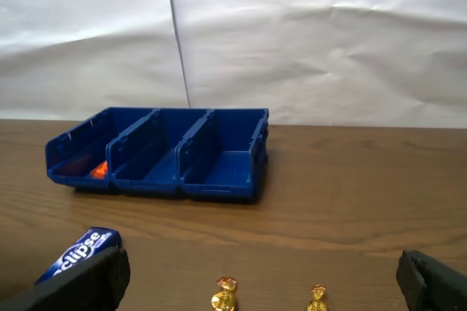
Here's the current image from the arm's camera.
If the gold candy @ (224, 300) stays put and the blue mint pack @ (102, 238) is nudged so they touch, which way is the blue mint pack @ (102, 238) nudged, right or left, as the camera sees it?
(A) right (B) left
A
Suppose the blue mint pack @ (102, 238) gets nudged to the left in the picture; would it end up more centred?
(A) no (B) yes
A
